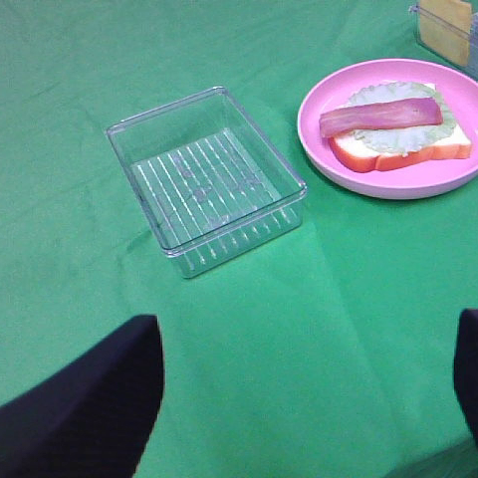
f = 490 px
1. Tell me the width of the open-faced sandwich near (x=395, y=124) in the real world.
I'd estimate 13.7 cm.
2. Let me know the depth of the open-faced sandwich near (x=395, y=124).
The open-faced sandwich near (x=395, y=124) sits about 50.6 cm away.
